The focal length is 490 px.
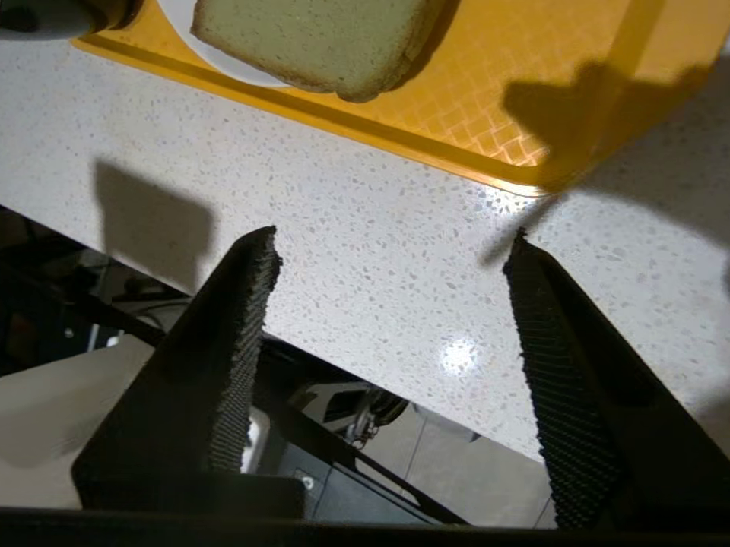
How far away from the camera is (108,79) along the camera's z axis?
0.363 metres

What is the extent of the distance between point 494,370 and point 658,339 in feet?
0.296

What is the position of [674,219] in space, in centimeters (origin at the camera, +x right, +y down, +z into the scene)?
(14.9, -2.6, 23.9)

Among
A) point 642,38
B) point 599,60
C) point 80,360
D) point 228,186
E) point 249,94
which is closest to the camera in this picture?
point 642,38

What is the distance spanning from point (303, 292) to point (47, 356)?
0.394m

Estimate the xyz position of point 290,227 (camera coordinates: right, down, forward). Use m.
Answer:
(-0.052, -0.032, 0.336)

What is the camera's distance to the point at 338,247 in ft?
1.064

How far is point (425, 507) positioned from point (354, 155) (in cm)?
29.8

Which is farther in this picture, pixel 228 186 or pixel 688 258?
pixel 228 186

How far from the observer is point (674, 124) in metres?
0.227

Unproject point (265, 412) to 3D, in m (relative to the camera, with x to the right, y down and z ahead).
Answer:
(-0.095, 0.131, 0.459)

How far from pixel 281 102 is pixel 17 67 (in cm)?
27.9

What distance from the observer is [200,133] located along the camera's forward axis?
0.344 meters

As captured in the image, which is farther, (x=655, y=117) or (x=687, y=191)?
(x=687, y=191)

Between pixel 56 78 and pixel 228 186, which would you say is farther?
pixel 56 78

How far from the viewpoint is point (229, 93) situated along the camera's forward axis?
305 mm

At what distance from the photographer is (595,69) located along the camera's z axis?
230 millimetres

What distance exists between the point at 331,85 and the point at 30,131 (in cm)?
33.6

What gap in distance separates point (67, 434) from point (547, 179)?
361 millimetres

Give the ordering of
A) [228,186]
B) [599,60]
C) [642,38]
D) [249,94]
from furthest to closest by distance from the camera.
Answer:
[228,186]
[249,94]
[599,60]
[642,38]

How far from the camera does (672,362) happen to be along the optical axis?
26.2 cm

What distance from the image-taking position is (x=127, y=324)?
52.0 cm

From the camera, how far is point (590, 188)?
0.821 ft
